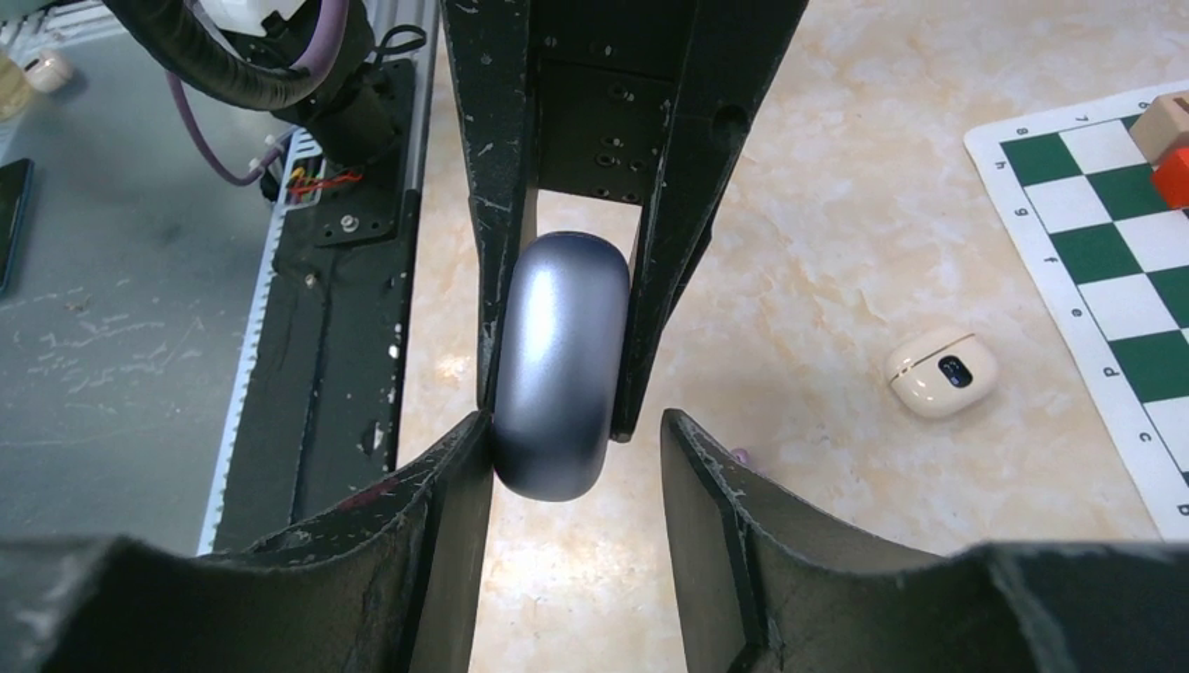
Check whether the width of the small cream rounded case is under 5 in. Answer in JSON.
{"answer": true}
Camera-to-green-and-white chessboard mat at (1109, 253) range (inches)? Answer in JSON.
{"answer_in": 14.0}
